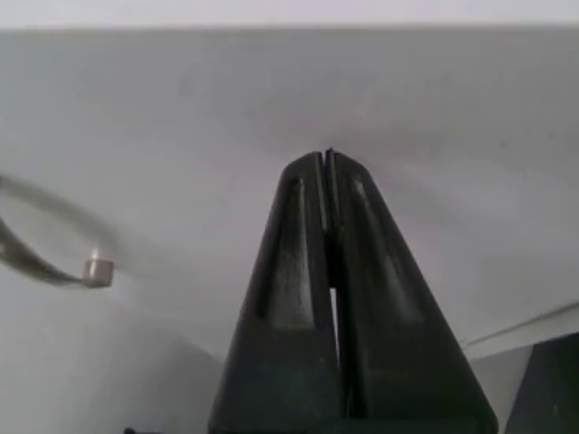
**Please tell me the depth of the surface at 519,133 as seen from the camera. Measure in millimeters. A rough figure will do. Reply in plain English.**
The distance between the lens and the surface at 519,133 is 143 millimetres.

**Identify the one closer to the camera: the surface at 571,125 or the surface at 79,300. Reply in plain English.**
Looking at the surface at 571,125 and the surface at 79,300, what sits nearer the lens is the surface at 571,125.

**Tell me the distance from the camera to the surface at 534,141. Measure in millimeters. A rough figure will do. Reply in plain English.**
Looking through the camera, the surface at 534,141 is about 146 millimetres away.

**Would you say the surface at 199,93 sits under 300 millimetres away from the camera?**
yes

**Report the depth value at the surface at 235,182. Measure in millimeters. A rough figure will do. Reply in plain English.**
Measured from the camera, the surface at 235,182 is 193 millimetres away.

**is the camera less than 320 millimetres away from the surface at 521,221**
yes

